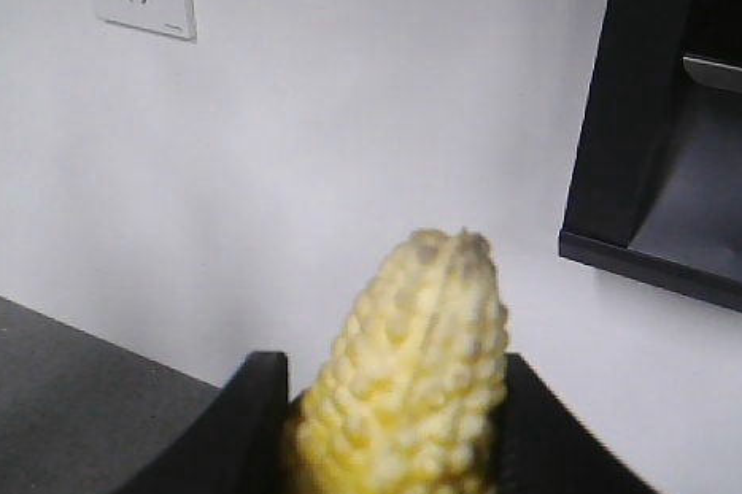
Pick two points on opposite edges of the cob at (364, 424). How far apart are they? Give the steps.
Actual size: about 2.5 cm
Edge pixels: (288, 420), (495, 431)
Apparent size = sqrt((495 - 288)^2 + (431 - 420)^2) = 207 px
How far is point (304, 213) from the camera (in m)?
0.613
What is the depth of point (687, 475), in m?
0.568
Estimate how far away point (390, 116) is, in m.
0.533
